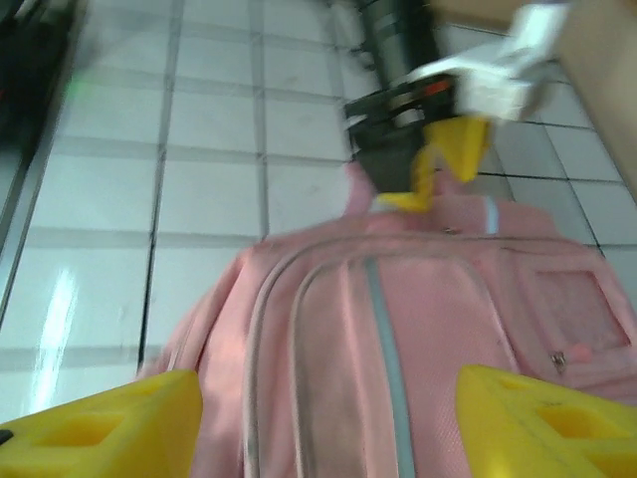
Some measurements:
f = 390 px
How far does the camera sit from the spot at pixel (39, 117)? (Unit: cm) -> Maybe 37 centimeters.
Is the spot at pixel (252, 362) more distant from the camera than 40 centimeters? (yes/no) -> no
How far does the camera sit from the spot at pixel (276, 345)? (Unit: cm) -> It's roughly 23 centimeters from the lens.
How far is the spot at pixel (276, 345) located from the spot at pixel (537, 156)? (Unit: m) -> Best guess: 0.47 meters.
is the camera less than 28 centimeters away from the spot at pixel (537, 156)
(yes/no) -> no
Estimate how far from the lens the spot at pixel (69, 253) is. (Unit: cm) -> Depth: 32 centimeters.
